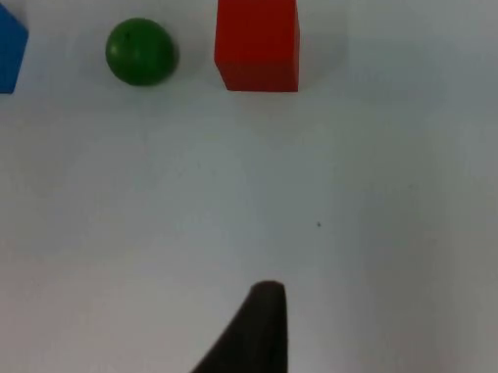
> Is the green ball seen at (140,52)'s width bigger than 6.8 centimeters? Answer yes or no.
No
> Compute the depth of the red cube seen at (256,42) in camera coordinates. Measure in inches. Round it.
14
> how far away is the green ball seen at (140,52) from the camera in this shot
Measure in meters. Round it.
0.38
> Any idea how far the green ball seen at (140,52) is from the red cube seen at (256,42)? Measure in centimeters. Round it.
8
